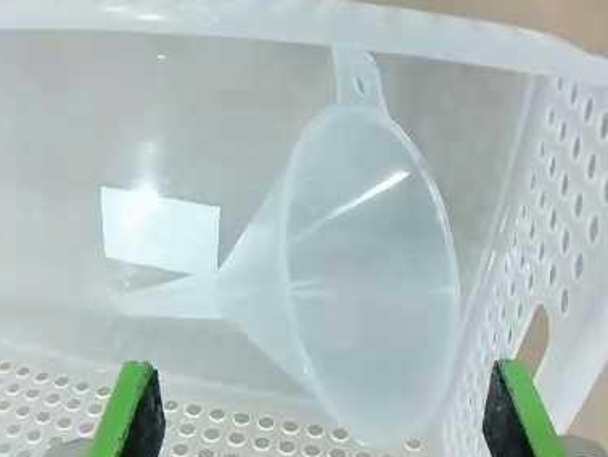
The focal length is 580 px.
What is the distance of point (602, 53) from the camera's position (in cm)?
17.4

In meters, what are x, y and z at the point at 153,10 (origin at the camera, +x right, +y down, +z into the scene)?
(-0.032, -0.047, 0.116)

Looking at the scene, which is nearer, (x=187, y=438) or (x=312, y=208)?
(x=312, y=208)

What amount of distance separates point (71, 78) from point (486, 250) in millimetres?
175

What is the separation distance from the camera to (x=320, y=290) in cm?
24.1

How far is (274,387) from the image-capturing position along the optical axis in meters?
0.279

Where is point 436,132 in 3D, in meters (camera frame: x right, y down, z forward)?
(0.047, -0.034, 0.199)

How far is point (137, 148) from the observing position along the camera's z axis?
0.218m

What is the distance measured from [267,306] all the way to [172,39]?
0.118 m

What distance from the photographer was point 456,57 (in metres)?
0.113

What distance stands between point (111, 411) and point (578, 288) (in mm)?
122

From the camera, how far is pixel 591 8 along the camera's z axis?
0.167 m

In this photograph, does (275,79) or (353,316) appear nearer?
(275,79)

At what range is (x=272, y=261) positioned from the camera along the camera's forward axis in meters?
0.237

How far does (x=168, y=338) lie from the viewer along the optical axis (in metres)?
0.271

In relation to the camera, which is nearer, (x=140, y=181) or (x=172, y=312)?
(x=140, y=181)

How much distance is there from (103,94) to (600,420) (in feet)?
0.926

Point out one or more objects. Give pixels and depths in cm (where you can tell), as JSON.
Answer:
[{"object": "clear funnel", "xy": [364, 258]}, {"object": "paper label", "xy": [158, 227], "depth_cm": 23.7}]
